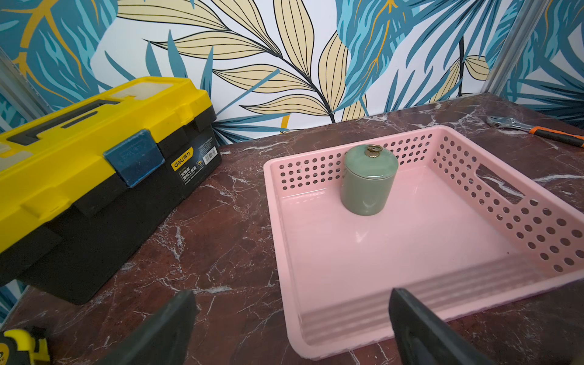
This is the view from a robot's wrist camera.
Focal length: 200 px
Question: Assuming the axes x forward, y right, z up, what is the location of the yellow-green canister in centimetres relative to the camera?
Answer: (29.8, 11.4, 1.7)

